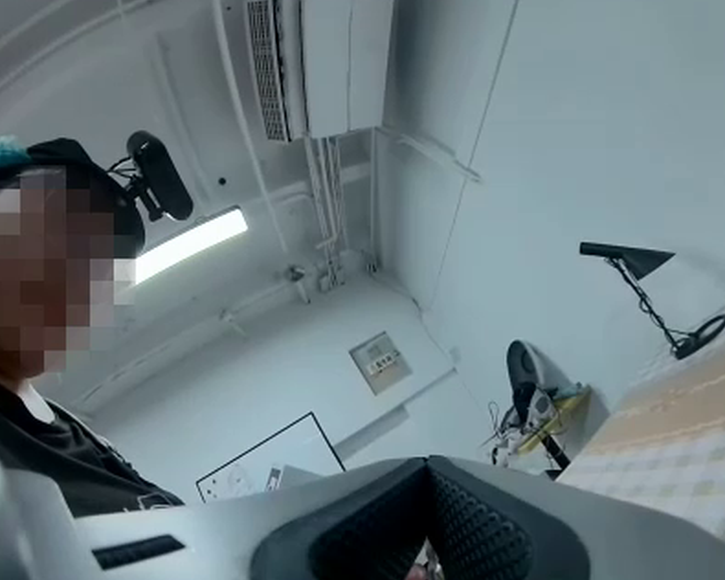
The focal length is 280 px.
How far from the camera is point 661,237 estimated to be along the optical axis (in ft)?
2.04

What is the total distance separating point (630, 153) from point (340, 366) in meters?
2.62

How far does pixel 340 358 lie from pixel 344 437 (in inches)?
29.42

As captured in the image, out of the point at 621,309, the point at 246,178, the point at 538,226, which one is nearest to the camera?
the point at 621,309

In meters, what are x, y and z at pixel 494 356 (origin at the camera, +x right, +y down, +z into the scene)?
(1.020, 0.520, 1.936)

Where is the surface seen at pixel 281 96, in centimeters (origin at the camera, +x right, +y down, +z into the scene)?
(-46.2, -101.6, 135.0)

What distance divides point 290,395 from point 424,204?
2.03m

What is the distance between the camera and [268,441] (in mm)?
1960

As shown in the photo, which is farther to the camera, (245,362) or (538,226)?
(245,362)

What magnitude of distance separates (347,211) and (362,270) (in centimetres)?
80.9

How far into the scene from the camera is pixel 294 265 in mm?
2499

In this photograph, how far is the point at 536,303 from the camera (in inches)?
53.29

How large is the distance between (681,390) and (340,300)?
2.86 meters

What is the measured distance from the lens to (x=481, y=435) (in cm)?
218.1

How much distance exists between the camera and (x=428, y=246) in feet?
7.15

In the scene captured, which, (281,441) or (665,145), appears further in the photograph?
(281,441)

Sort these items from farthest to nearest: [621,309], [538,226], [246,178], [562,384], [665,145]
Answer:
1. [246,178]
2. [562,384]
3. [538,226]
4. [621,309]
5. [665,145]

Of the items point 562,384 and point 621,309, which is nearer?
point 621,309

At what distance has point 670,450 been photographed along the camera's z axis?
0.24 meters

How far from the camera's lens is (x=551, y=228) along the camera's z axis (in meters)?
1.09

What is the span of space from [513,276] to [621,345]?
715 millimetres

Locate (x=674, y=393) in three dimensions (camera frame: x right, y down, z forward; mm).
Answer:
(734, 238, 366)

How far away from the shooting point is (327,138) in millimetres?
1877
